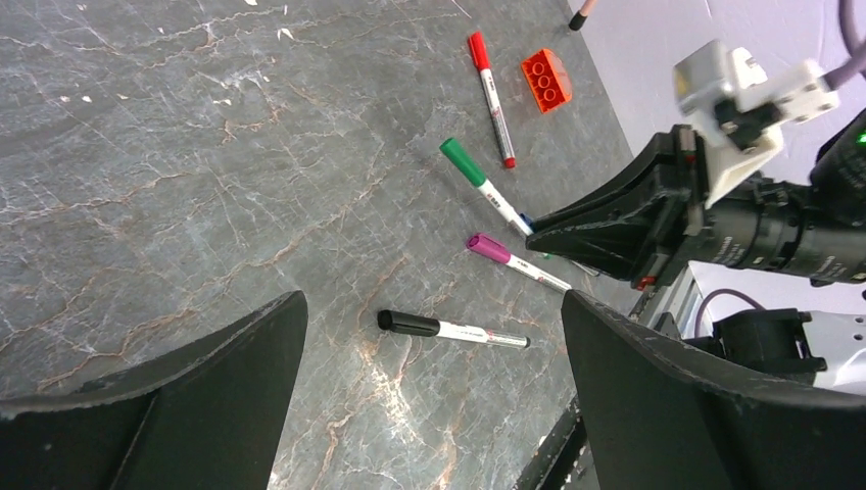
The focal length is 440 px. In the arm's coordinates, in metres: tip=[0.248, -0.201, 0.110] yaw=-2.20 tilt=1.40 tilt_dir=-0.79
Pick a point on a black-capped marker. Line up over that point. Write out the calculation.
Black-capped marker: pixel (449, 329)
Where the gripper would land: (293, 352)
Gap right in the image ≈ 0.100 m
Gap up in the image ≈ 0.028 m
Image right, in the arm's axes = (cos(yaw), sin(yaw)) = (cos(-2.20), sin(-2.20)) = (-0.589, -0.808)
Image up, in the arm's axes = (-sin(yaw), cos(yaw)) = (0.808, -0.589)
Move = gap right × image right + gap up × image up = 0.100 × (-0.589, -0.808) + 0.028 × (0.808, -0.589) = (-0.036, -0.097) m
Goal = tip + move = (0.248, -0.201) + (-0.036, -0.097) = (0.212, -0.298) m
Distance to move = √((-0.036)² + (-0.097)²) = 0.103 m
Lined up already (within 0.02 m)? 0.103 ≥ 0.02, so no
